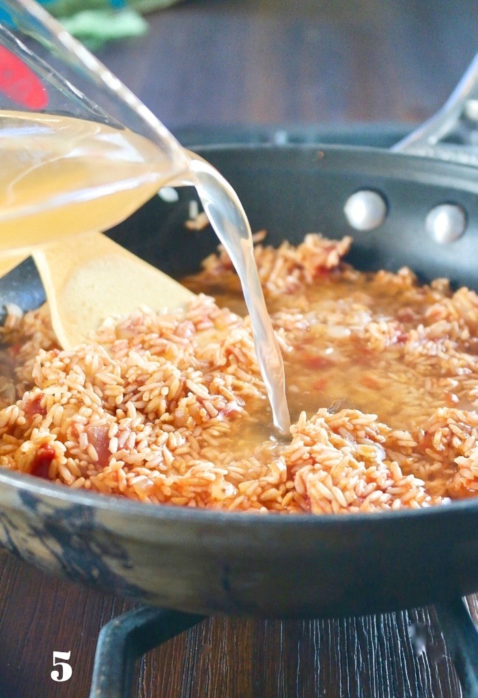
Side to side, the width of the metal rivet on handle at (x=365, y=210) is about 2cm.
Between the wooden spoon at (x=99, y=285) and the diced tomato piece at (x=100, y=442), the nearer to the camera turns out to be the diced tomato piece.
